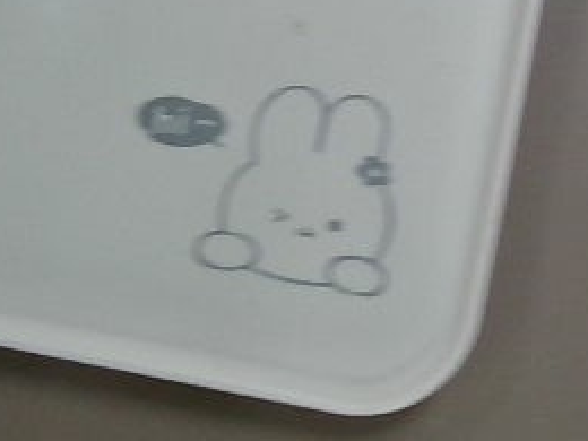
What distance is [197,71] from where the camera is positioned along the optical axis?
339 mm

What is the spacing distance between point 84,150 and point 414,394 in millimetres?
129

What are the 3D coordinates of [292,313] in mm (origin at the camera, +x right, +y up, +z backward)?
(0, -28, -320)

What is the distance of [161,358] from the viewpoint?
315 millimetres

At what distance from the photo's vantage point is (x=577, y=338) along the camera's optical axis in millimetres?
314

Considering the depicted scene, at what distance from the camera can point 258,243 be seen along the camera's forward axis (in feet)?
1.068

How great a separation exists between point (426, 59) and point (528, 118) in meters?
0.038

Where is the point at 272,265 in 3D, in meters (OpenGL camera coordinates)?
(-0.006, -0.014, -0.324)

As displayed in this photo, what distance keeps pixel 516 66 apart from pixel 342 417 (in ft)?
0.406

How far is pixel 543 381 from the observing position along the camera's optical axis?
1.023ft

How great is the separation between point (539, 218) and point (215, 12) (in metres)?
0.124

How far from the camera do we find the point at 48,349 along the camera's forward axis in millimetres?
314

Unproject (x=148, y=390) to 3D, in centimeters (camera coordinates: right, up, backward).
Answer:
(-4.4, -5.1, -31.9)

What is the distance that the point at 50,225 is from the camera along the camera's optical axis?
33.1 cm

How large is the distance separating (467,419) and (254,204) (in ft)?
0.304

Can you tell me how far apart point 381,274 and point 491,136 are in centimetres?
5.7

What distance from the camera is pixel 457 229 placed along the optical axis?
32.2cm

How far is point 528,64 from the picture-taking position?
13.06 inches
